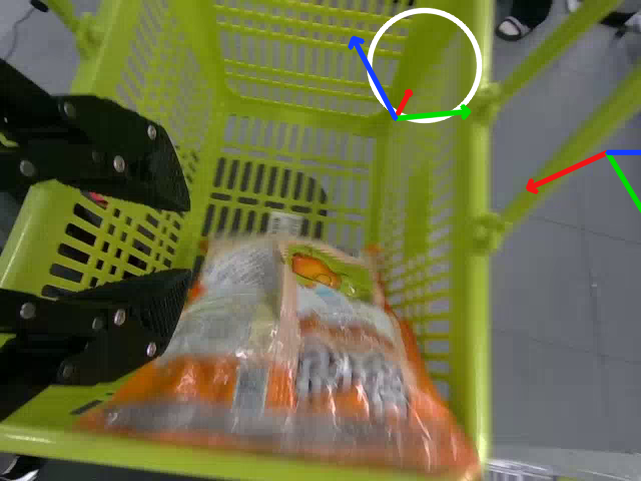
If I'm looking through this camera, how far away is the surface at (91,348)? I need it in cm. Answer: Around 11.9 cm.
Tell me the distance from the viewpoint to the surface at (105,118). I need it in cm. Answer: Around 12.3 cm.
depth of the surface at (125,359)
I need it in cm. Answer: Around 13.2 cm.
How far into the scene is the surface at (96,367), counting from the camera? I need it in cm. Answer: Around 12.2 cm.
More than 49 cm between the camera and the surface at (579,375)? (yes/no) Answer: Yes.
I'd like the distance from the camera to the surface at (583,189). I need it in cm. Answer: Around 134.2 cm.
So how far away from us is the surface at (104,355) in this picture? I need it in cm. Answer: Around 12.4 cm.
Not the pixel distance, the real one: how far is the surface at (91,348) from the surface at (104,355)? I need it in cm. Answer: Around 0.6 cm.
